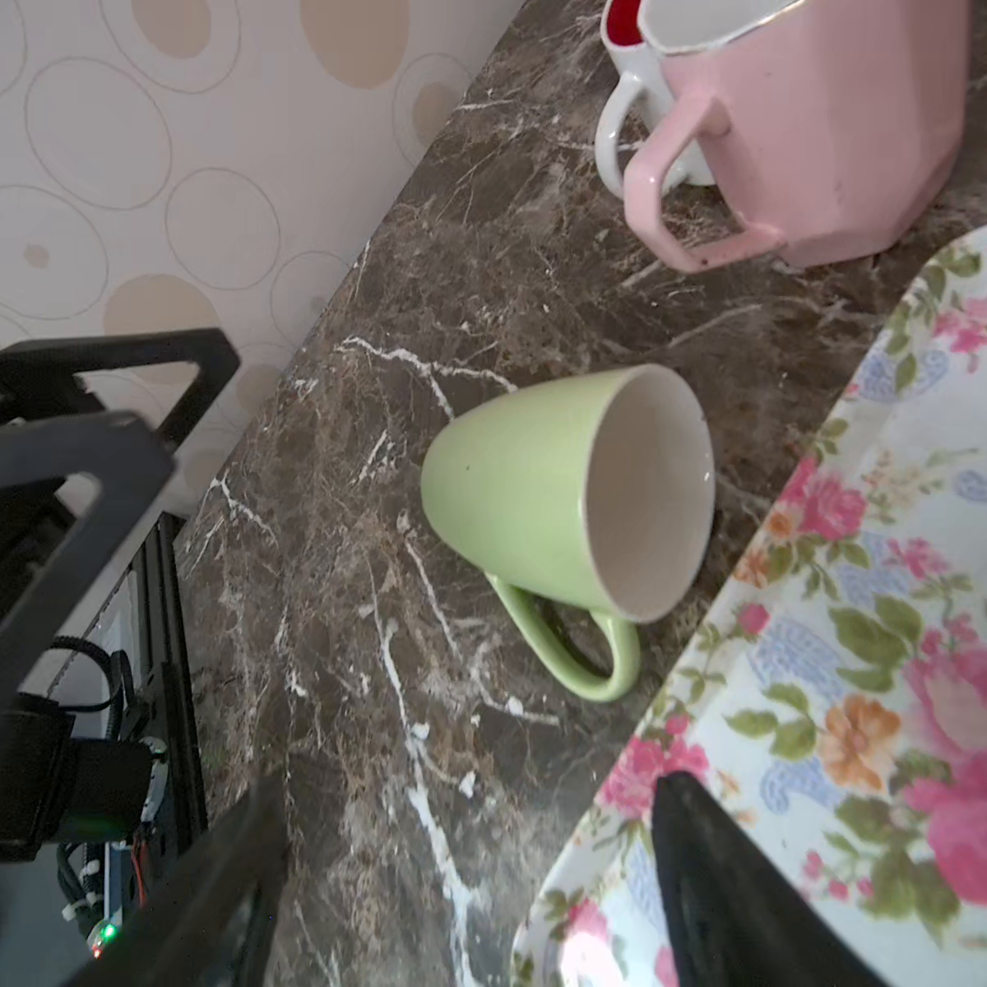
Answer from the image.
The vertical component of the green mug at x=568, y=478's offset from the gripper axis, in the wrist image, is 1.6 cm up.
The green mug at x=568, y=478 is positioned to the gripper's right.
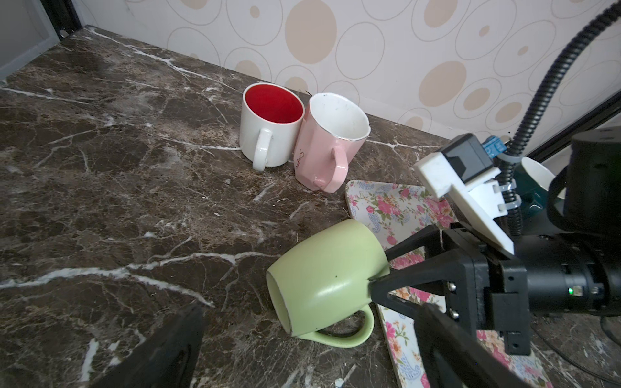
The vertical component of the pink mug at x=335, y=123's offset from the gripper axis, in the wrist image, is 3.1 cm up.
The pink mug at x=335, y=123 is positioned to the gripper's right.
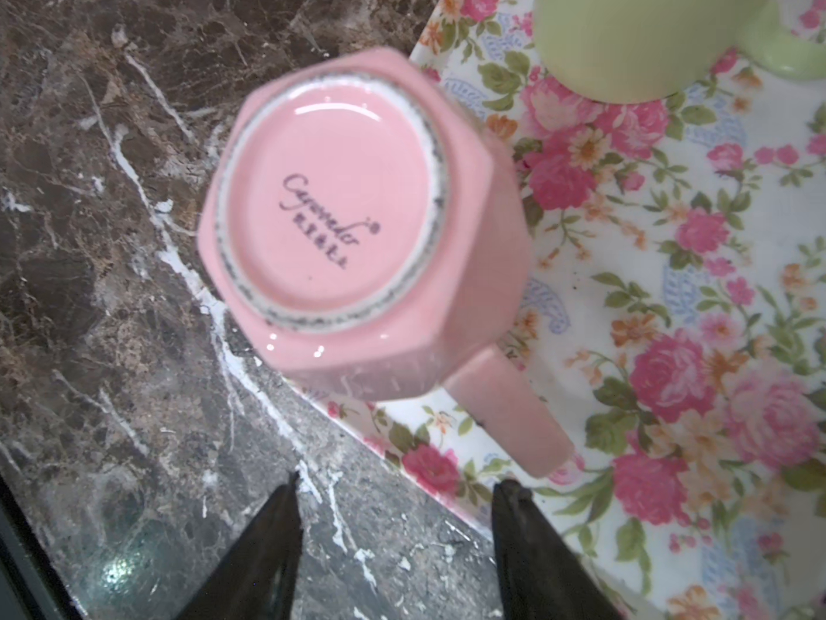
The vertical component of the mug at x=365, y=240's offset from the gripper axis, in the wrist image, is 6.2 cm up.
The floral tray at x=731, y=337 is positioned to the gripper's right.
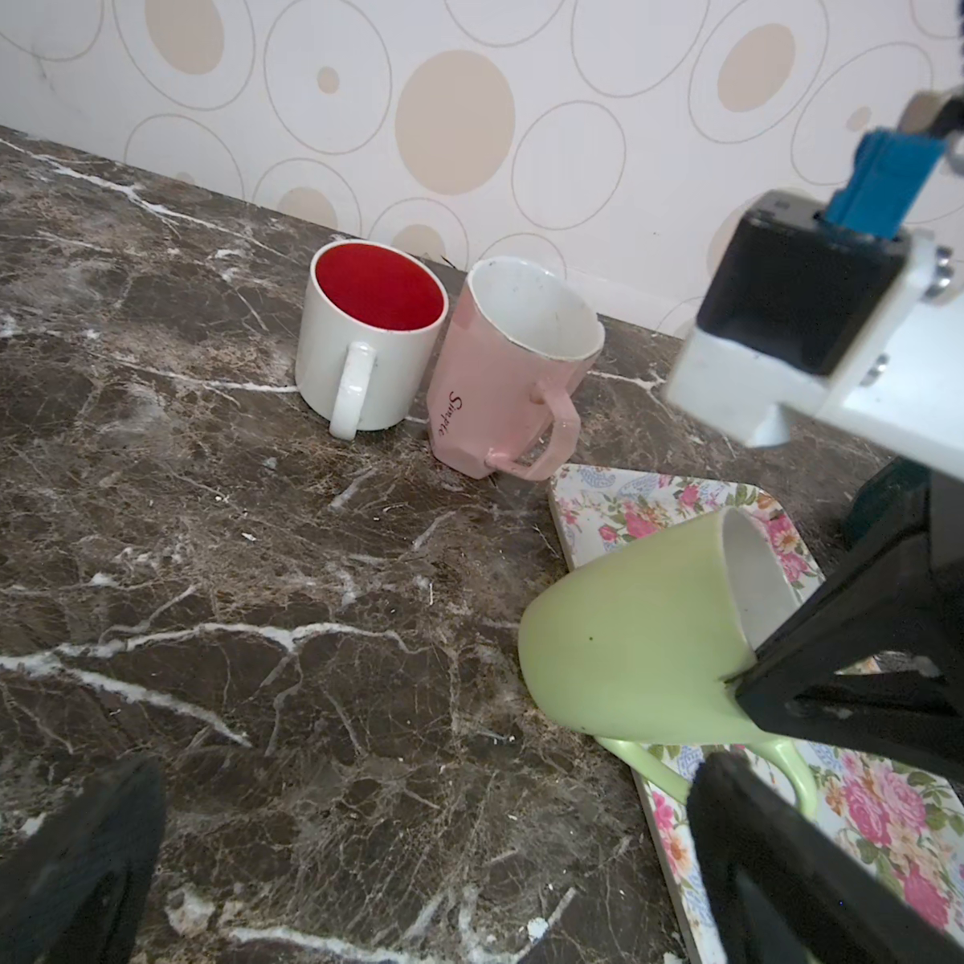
The vertical component of the flowered tray at x=892, y=814's offset from the gripper axis, in the wrist image, is 21.1 cm down.
The green mug at x=647, y=627 is positioned to the gripper's right.
